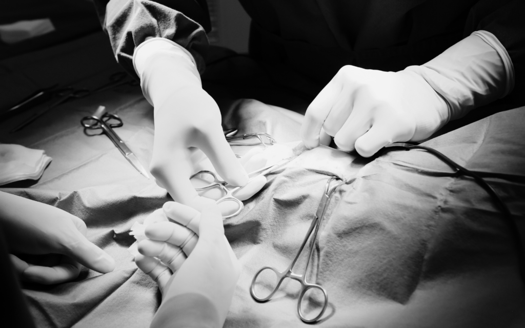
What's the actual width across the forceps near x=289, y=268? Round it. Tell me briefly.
6cm
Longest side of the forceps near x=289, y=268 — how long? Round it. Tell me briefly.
12cm end to end.
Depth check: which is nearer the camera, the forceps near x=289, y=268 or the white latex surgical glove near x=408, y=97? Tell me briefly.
The forceps.
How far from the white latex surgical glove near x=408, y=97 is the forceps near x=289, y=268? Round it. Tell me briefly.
Around 22cm.
